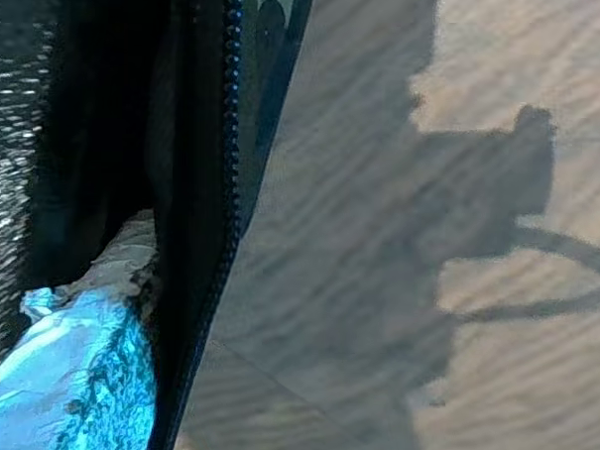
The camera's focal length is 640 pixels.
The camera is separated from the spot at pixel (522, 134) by 244mm.
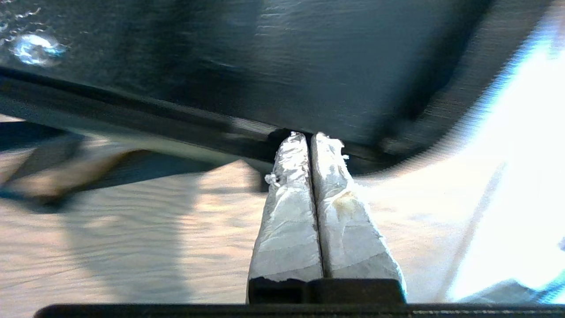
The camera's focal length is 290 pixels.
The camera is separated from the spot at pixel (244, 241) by 352mm.
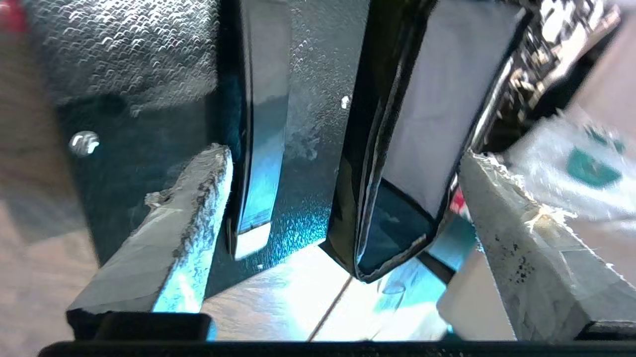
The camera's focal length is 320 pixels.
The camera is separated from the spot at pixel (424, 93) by 421mm.
